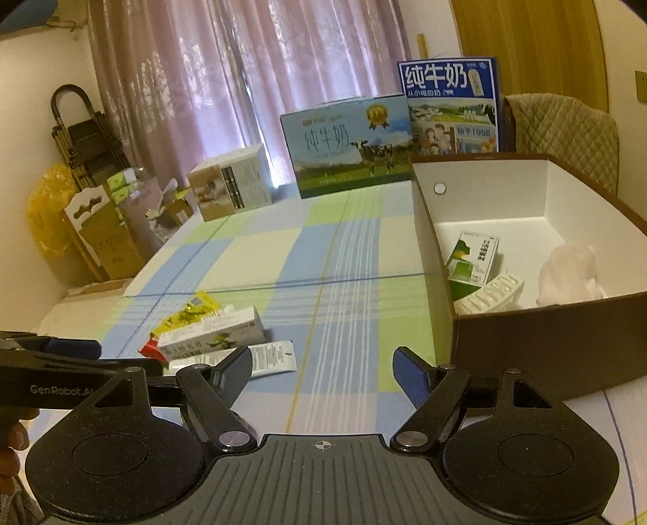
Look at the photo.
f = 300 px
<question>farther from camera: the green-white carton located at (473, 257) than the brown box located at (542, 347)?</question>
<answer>yes</answer>
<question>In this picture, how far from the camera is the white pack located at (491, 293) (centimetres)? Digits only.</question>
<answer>25.0</answer>
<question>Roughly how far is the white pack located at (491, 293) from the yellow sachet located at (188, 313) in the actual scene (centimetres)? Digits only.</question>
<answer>36.6</answer>
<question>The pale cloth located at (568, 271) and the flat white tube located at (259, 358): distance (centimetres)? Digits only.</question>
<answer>35.0</answer>
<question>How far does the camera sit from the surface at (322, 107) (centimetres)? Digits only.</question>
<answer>54.6</answer>
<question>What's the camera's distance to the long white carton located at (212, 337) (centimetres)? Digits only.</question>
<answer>31.1</answer>
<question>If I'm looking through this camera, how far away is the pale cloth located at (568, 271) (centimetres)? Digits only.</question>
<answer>24.8</answer>
